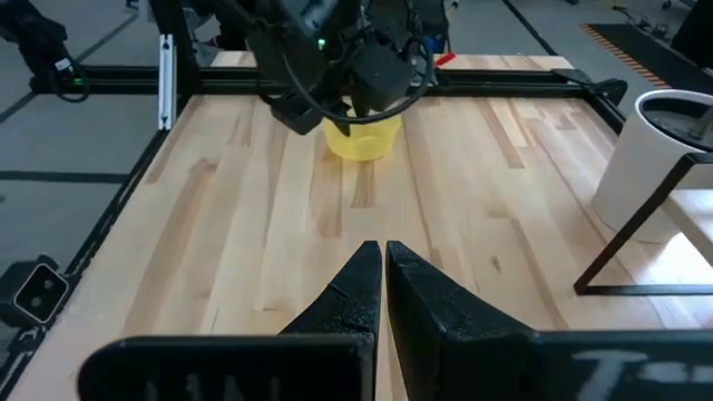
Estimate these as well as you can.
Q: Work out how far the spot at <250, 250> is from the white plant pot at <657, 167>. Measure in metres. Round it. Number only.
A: 0.43
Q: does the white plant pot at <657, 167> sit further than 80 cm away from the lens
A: No.
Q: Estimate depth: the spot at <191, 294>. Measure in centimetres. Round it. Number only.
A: 37
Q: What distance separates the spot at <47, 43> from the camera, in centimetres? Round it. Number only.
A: 61
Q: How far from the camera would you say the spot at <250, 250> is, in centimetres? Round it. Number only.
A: 41
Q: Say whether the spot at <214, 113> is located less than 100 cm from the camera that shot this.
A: Yes.
